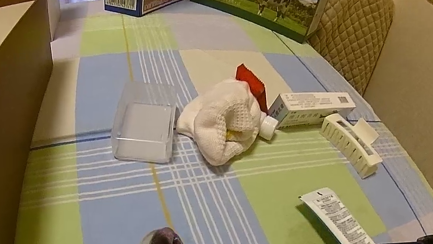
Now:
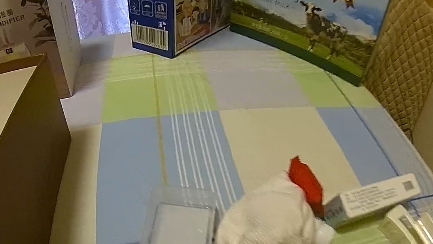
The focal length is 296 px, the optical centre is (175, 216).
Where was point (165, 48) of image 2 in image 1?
[134, 8]
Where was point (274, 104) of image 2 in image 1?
[226, 48]
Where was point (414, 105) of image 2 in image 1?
[361, 74]
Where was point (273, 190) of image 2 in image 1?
[223, 84]
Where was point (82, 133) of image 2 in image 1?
[63, 63]
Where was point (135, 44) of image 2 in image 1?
[107, 7]
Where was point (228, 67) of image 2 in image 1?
[187, 24]
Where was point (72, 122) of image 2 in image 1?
[54, 56]
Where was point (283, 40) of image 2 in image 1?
[236, 7]
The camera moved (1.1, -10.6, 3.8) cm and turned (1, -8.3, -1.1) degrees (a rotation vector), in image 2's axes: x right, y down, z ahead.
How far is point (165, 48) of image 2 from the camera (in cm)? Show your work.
Same point in image 1: (134, 8)
Lens distortion: too large to triangulate
Estimated depth: about 40.5 cm
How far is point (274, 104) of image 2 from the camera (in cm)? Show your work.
Same point in image 1: (226, 48)
Lens distortion: too large to triangulate
Estimated depth: about 35.5 cm
